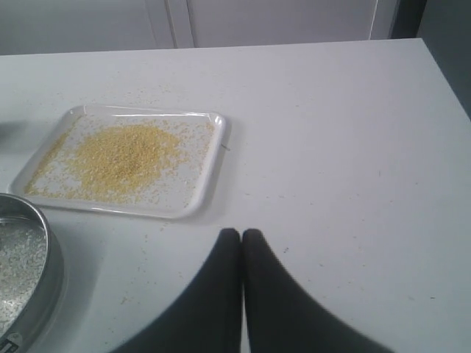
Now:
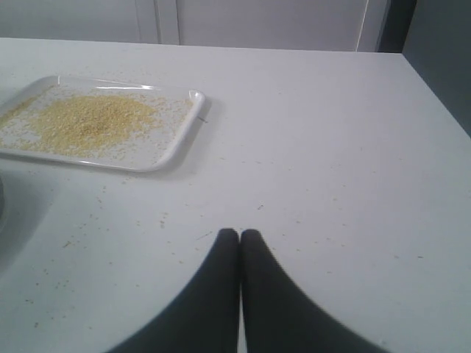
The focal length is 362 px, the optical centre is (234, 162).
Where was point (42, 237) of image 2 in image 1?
[101, 294]
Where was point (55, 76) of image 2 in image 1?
[81, 106]
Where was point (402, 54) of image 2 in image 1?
[420, 38]
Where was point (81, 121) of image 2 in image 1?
[114, 162]
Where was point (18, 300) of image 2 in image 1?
out of view
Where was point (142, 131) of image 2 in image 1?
[171, 167]
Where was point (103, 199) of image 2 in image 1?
[146, 250]
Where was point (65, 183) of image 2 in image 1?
[111, 234]
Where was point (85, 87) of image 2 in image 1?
[111, 115]
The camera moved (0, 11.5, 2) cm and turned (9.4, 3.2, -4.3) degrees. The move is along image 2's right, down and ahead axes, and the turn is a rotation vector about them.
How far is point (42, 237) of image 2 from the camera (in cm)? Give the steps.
In image 1: (101, 294)
Lens distortion: small
With the camera's turn undone = (101, 294) rotated by (-9.4, -3.2, 4.3) degrees = (53, 358)
Disparity in y = 358 - 237 = 121 px
Pixels from centre = 358 - 162 = 196 px
Depth = (focal length × move down - pixels from centre × move ahead) / disparity = (362 × 11.5 - 196 × 2) / 121 = (4163 - 392) / 121 = 3771 / 121 = 31.2 cm
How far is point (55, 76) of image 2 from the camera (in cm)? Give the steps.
In image 1: (81, 106)
Lens distortion: small
With the camera's turn undone = (81, 106) rotated by (-9.4, -3.2, 4.3) degrees = (61, 153)
Disparity in y = 153 - 76 = 77 px
Pixels from centre = 153 - 162 = -9 px
Depth = (focal length × move down - pixels from centre × move ahead) / disparity = (362 × 11.5 - (-9) × 2) / 77 = (4163 - (-18)) / 77 = 4181 / 77 = 54.3 cm
